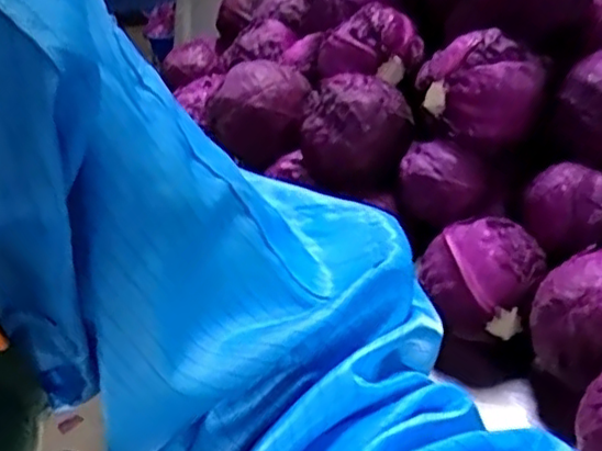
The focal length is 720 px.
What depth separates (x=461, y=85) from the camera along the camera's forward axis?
68.5cm

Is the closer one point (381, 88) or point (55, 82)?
point (55, 82)

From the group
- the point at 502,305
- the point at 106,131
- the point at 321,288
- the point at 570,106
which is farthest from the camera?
the point at 570,106

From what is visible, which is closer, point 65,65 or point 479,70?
point 65,65

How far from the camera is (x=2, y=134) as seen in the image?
169mm

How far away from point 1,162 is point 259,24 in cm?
93.6

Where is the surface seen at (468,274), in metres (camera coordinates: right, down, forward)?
(0.144, 0.042, 0.614)

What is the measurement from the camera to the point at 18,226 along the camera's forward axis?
0.581 feet

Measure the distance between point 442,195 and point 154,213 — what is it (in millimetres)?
505

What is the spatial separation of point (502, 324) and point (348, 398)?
1.451 feet

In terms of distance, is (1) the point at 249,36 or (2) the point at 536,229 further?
(1) the point at 249,36

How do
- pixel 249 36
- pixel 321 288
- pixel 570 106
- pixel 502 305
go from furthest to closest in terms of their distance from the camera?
pixel 249 36 > pixel 570 106 > pixel 502 305 > pixel 321 288

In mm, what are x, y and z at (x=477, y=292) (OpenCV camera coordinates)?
(154, 58, 625)

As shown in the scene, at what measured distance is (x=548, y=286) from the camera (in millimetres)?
593

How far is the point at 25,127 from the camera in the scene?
0.557ft

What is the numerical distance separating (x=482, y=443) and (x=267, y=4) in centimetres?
111.1

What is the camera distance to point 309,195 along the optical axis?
312mm

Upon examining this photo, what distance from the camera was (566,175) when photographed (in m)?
0.662

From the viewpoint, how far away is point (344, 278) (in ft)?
0.875

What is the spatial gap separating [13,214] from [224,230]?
71 millimetres

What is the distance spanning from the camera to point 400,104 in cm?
74.1

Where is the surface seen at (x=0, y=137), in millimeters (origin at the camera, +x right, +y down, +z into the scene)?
(-70, -21, 169)

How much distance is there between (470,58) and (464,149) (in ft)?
0.293
